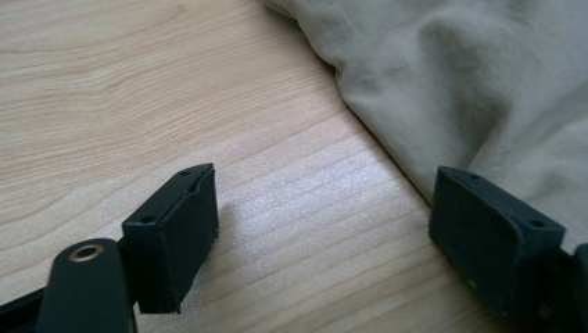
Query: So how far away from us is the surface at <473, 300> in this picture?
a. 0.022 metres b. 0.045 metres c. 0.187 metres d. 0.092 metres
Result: d. 0.092 metres
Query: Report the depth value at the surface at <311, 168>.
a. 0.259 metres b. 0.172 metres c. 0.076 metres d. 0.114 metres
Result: d. 0.114 metres
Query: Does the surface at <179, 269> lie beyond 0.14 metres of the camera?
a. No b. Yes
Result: a. No
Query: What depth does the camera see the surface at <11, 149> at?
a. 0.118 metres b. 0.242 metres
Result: a. 0.118 metres
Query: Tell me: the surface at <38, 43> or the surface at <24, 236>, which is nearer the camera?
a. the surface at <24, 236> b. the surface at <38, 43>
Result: a. the surface at <24, 236>
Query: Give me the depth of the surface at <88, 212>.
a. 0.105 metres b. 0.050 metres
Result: a. 0.105 metres
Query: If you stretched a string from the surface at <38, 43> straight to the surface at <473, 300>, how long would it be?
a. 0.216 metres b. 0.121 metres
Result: a. 0.216 metres
